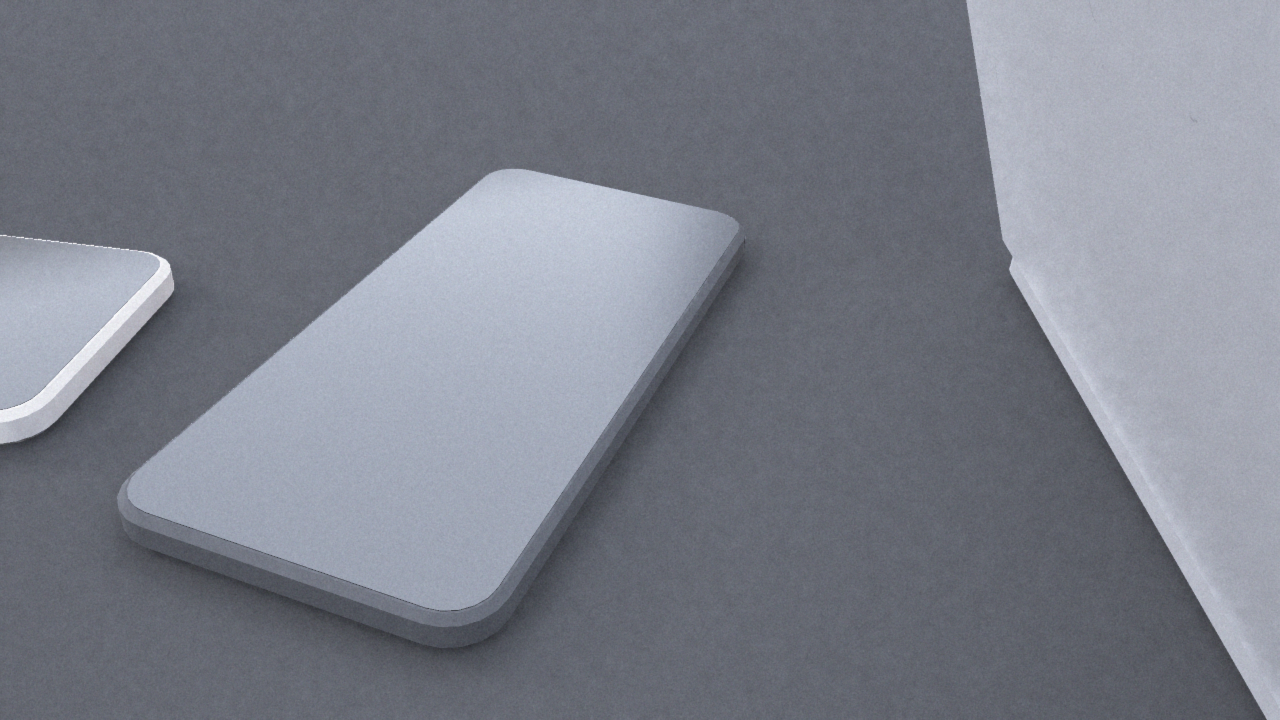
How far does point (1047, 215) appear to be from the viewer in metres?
0.245

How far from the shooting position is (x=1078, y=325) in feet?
0.800

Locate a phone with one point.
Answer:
(443,409)

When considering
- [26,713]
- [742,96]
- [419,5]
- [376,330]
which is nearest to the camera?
[26,713]

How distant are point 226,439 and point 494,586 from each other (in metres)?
0.065

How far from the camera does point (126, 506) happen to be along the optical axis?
20.2cm

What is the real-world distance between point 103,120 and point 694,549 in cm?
25.2

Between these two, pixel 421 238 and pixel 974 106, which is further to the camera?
pixel 974 106

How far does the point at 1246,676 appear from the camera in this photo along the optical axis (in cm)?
19.0

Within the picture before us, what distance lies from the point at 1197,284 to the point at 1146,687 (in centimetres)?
7.1

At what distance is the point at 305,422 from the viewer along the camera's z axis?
223mm

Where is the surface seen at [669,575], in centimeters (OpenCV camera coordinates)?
(0.5, 3.9, 20.6)

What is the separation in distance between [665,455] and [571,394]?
23mm

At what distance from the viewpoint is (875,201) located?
33.6 centimetres

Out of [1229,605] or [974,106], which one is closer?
[1229,605]

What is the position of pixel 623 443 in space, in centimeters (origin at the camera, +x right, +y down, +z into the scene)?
(-0.3, 1.7, 23.6)

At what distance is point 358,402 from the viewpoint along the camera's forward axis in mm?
229

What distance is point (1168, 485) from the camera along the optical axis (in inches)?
8.18
